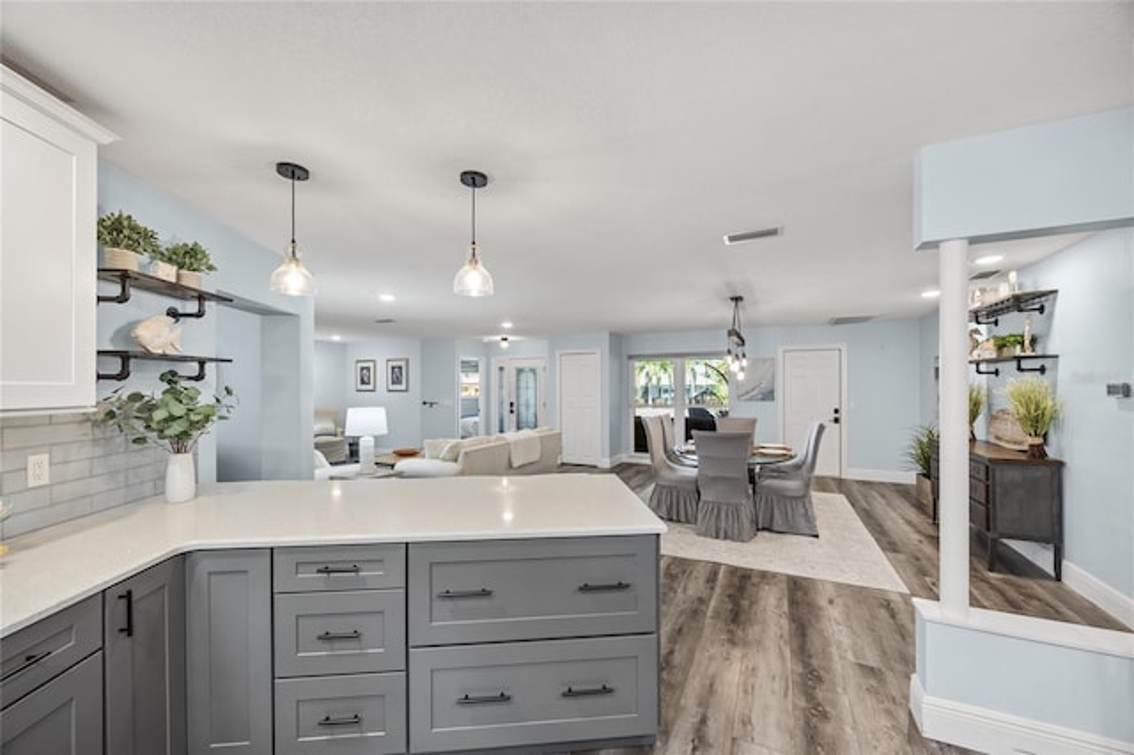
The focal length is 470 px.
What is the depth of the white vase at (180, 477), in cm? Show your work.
Endpoints: (181, 452), (181, 502)
Actual size ≈ 21.6 cm
Size in the image = 502 - 452 = 50 px
Depth = focal length · actual size / size in the image = 470 · 21.6 / 50 = 203.0 cm
